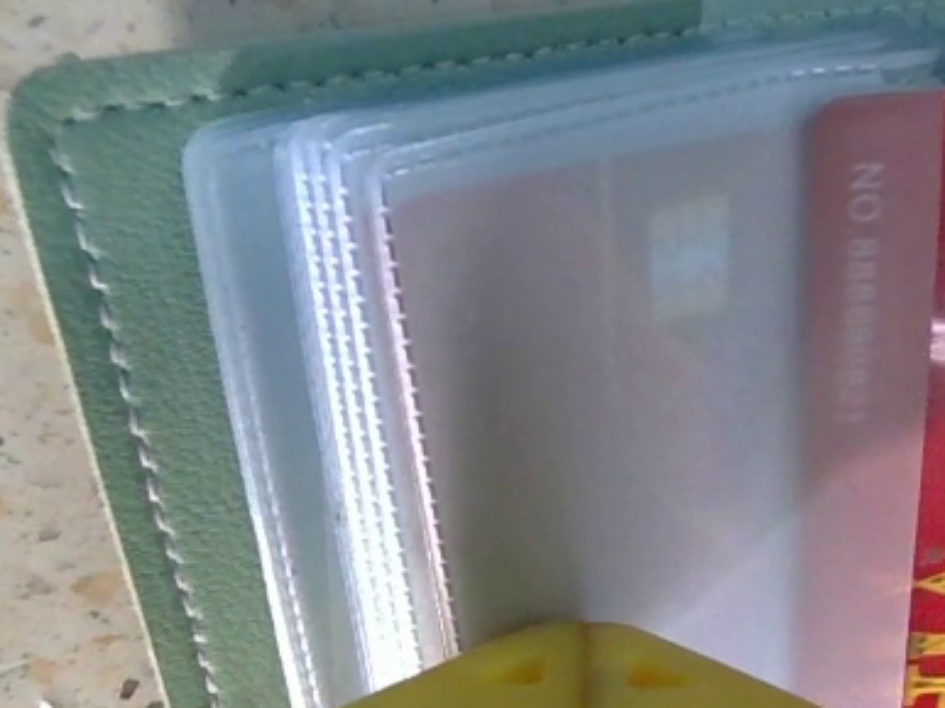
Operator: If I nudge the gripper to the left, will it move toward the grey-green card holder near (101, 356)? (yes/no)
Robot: Yes
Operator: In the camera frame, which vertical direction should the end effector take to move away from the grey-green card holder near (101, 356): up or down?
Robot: down
